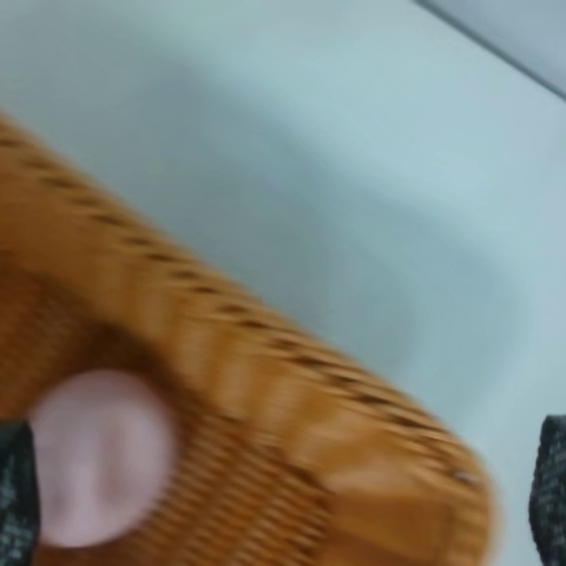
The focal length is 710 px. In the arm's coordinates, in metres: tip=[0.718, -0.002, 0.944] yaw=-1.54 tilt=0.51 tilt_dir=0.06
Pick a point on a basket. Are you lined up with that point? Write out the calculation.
Basket: pixel (26, 282)
Spot straight below the gripper: (277, 407)
Offset right in the picture ≈ -0.118 m
Offset up in the picture ≈ 0.061 m
Picture right, in the arm's axes = (cos(yaw), sin(yaw)) = (cos(-1.54), sin(-1.54)) = (0.031, -1.000)
Picture up, in the arm's axes = (-sin(yaw), cos(yaw)) = (1.000, 0.031)
Move = offset right · picture right + offset up · picture up = -0.118 · (0.031, -1.000) + 0.061 · (1.000, 0.031) = (0.057, 0.120) m
Target = tip + move = (0.718, -0.002) + (0.057, 0.120) = (0.775, 0.118) m
Distance to move = √(0.057² + 0.120²) = 0.133 m
Lined up (within 0.02 m)? 0.133 ≥ 0.02, so no
